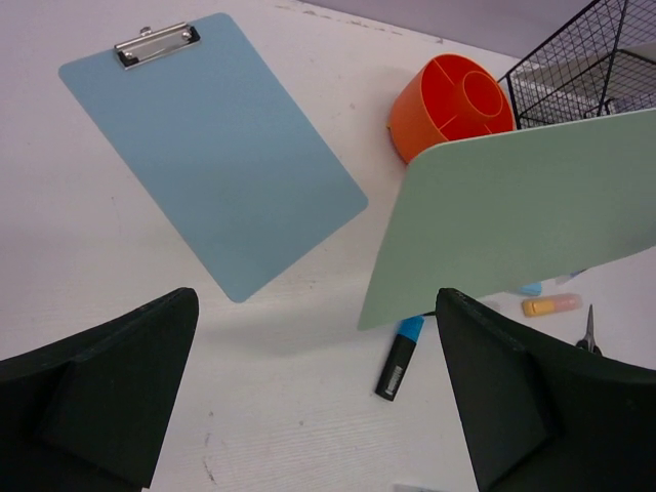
Find the depth of the orange pen holder at (455, 103). Report lengths in m.
Answer: Approx. 0.479 meters.
In terms of depth, which comes first from the camera: the blue clipboard at (210, 144) or point (209, 411)?
Answer: Point (209, 411).
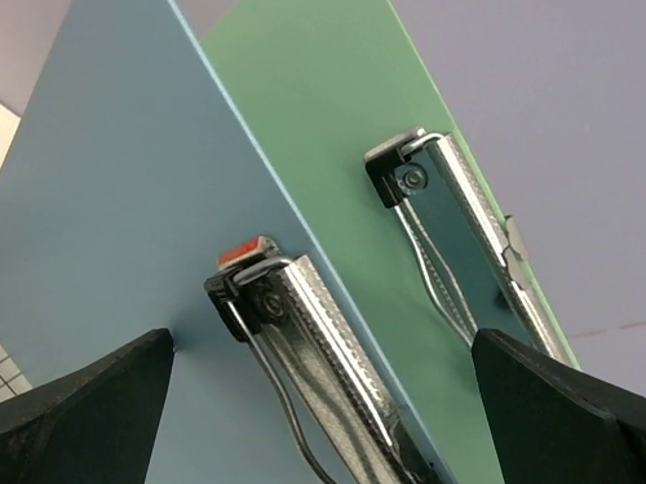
Find the depth of the blue clipboard at (129, 247). Report lengths in m.
Answer: Approx. 0.145 meters.
In terms of depth, which comes first from the camera: point (234, 0) or point (85, 208)?
Answer: Point (85, 208).
